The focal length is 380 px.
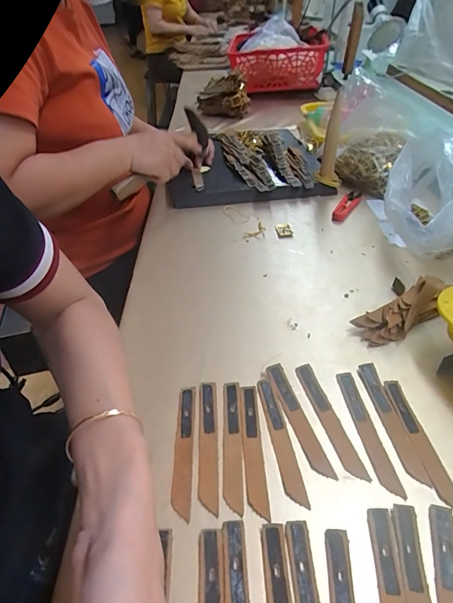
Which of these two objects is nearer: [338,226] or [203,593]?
[203,593]

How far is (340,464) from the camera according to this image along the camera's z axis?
33.5 centimetres

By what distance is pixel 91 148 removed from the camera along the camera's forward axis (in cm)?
53.3

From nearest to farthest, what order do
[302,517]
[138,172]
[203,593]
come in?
[203,593] < [302,517] < [138,172]

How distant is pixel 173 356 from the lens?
43.0 centimetres

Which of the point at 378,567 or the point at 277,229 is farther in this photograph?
the point at 277,229

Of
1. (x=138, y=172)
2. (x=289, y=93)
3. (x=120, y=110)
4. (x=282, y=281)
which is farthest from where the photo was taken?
(x=289, y=93)

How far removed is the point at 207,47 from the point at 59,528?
2048 mm

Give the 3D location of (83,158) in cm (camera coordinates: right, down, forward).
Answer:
(-20.1, -20.1, 53.8)

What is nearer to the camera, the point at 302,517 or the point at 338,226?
the point at 302,517

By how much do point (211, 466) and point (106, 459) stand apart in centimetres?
12.6

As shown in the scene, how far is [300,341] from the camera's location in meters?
0.444

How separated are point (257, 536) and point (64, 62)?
609 mm

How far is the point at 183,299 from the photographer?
19.89 inches

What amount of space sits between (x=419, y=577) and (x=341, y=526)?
59 millimetres

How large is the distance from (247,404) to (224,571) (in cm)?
14.2

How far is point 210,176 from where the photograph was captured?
0.729 metres

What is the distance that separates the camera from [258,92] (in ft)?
3.631

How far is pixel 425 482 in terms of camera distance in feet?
1.049

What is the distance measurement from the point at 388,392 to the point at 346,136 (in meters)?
0.598

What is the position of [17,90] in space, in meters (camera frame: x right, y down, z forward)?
(-0.249, -0.252, 0.457)

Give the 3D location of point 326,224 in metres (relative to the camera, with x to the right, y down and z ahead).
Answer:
(0.163, -0.126, 0.628)

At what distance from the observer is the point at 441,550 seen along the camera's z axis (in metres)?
0.285
